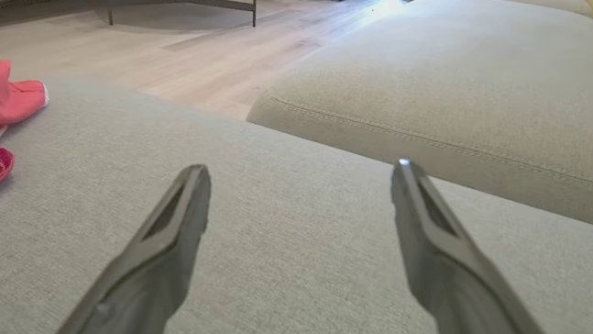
### Say which is more distant from the camera: the spot at pixel <128, 296> or the spot at pixel <227, 282>.
(A) the spot at pixel <227, 282>
(B) the spot at pixel <128, 296>
A

### depth from camera for the spot at pixel <174, 17>
(A) 477 cm
(B) 241 cm
B

### How far from the camera would you say the spot at pixel <214, 316> is?
(A) 42 cm
(B) 83 cm
(C) 21 cm
(D) 11 cm
C

### Based on this photo, what's the distance between the spot at pixel <366, 74> and the spot at pixel <227, 282>?
(A) 92 cm
(B) 45 cm
(C) 65 cm
B

